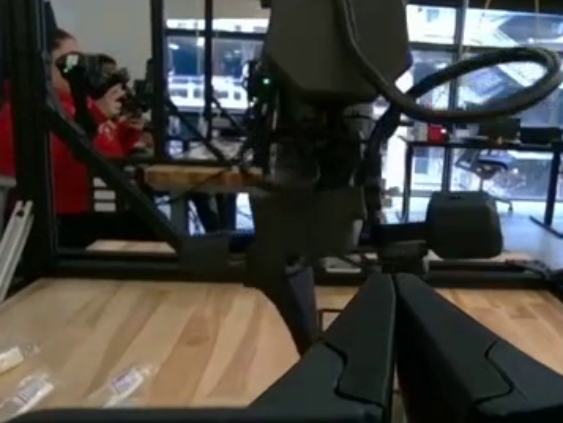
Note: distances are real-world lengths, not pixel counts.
Question: Between point (x=114, y=125) and point (x=71, y=292), what's the distance?
Answer: approx. 54.2 in

Question: Looking at this photo, is point (x=191, y=65) farther from the camera than point (x=65, y=291)? True or false?
Answer: true

Question: Give me the range from the camera to point (x=475, y=175).
Answer: approx. 169.3 in

Question: What distance separates point (x=114, y=125) from the camera?
Answer: approx. 77.7 in

Question: I want to know how far point (x=71, y=292) is from the camera.
Answer: approx. 27.7 in

Question: Who's farther from the camera here, point (x=360, y=8) or point (x=409, y=261)?
Answer: point (x=409, y=261)

Question: Please determine how far apart point (x=360, y=8) and point (x=409, y=261) are.
Answer: approx. 5.6 in

